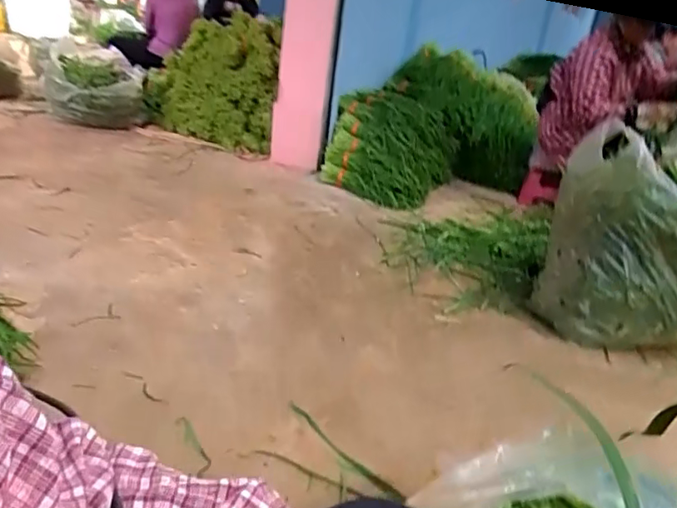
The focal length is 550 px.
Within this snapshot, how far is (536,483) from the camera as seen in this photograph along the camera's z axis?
0.545m

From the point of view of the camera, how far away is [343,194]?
2.531 m

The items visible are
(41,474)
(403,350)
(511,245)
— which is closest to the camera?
(41,474)

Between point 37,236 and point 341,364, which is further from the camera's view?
point 37,236

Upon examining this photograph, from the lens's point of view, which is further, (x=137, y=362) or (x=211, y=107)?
(x=211, y=107)

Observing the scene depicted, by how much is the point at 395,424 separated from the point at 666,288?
33.15 inches

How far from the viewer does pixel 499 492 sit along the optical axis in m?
0.540

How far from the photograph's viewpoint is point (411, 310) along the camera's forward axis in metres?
1.603

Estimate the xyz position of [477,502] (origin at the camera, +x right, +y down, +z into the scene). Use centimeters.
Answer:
(13.3, 23.9, 53.7)

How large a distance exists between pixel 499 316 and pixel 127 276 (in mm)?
1093

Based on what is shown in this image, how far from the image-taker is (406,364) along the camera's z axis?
1381 mm

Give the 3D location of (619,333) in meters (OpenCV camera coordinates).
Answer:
(0.780, 0.221, 1.567)

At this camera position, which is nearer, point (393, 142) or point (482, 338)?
point (482, 338)

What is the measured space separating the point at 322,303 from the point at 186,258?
1.508ft

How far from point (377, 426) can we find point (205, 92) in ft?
6.139

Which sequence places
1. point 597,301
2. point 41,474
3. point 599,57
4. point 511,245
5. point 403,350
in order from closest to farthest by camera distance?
point 41,474, point 403,350, point 597,301, point 511,245, point 599,57

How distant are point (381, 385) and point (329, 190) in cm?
144.7

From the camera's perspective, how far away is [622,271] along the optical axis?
153.2cm

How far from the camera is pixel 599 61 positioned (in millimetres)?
2514

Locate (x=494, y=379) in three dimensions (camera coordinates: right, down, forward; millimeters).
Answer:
(372, 301, 1342)

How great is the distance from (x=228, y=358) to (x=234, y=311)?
137 mm

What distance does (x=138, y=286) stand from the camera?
5.007 feet

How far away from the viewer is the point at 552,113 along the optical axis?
8.646 feet
